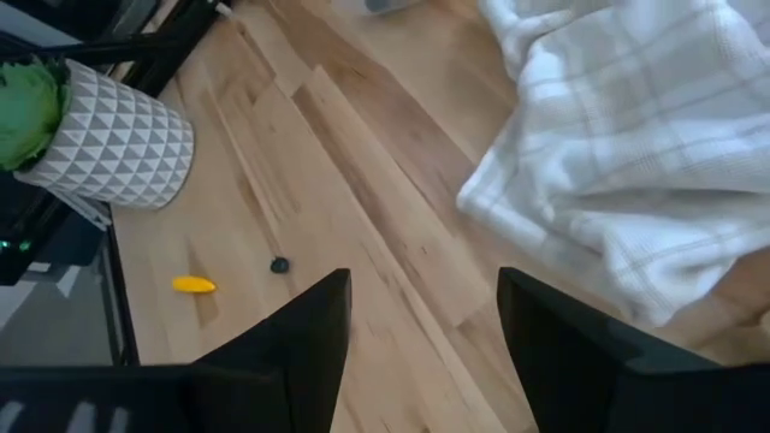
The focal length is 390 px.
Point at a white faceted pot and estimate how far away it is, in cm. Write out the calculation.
Pixel: (116, 160)
Edges: (90, 197), (139, 91)
Apparent size = √((139 - 90)² + (197 - 91)²) = 117 px
True size ≈ 12.4 cm
Depth = focal length · true size / apparent size = 390 · 12.4 / 117 = 41.3 cm
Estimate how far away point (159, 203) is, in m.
0.455
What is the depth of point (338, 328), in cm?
8.9
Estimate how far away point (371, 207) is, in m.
0.309
